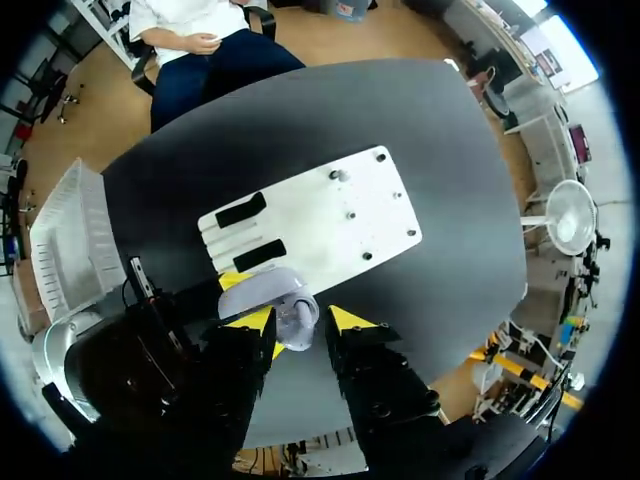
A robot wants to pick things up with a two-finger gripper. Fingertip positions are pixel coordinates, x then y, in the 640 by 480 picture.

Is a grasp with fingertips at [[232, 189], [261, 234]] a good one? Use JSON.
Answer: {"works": true}

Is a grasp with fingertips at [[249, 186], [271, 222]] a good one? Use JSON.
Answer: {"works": true}

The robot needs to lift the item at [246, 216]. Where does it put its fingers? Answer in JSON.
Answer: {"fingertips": [[237, 198], [249, 227]]}

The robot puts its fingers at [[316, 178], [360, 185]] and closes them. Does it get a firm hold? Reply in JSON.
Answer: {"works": true}

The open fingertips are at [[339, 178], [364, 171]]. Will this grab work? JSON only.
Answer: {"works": false, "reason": "finger_hits_object"}

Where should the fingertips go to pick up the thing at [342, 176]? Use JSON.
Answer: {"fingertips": [[326, 182], [352, 175]]}

